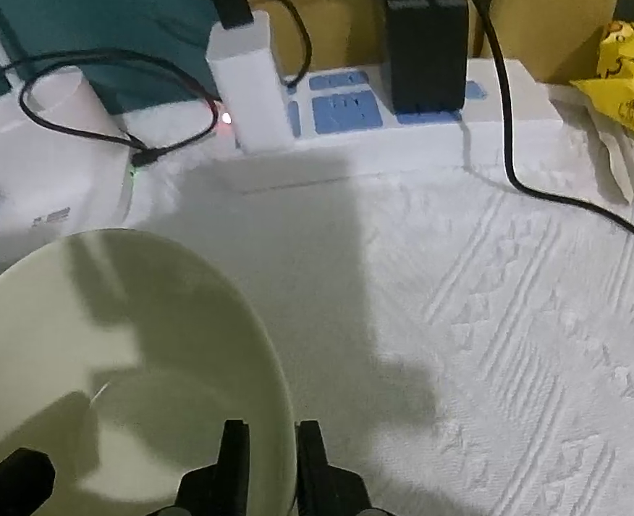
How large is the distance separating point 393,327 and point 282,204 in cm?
8.7

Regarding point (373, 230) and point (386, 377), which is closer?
point (386, 377)

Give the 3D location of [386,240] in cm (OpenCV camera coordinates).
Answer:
(3.2, -0.9, 20.5)

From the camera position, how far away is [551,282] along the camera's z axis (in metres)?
0.18

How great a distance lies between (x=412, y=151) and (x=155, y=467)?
186 millimetres

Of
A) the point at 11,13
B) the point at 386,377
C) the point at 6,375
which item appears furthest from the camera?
the point at 11,13

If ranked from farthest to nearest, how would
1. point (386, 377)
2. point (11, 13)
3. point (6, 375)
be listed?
point (11, 13), point (386, 377), point (6, 375)

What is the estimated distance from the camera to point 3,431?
0.12 metres

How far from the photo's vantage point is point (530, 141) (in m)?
0.21

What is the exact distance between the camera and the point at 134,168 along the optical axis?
259 mm

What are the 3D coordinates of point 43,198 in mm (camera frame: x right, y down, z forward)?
(-166, -41, 236)

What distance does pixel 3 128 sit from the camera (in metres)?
0.20

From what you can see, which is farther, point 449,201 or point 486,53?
point 486,53

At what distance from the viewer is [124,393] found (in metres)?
0.15

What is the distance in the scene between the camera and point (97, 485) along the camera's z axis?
0.448 feet

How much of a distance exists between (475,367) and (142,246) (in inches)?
5.10

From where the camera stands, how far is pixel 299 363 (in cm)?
17.5

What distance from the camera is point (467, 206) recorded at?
211 millimetres

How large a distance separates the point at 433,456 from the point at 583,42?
0.835 feet

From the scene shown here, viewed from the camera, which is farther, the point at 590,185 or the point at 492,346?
the point at 590,185

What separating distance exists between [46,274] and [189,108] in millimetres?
188

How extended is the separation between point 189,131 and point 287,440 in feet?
0.73

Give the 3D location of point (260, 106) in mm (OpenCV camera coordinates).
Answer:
(-24, -68, 192)
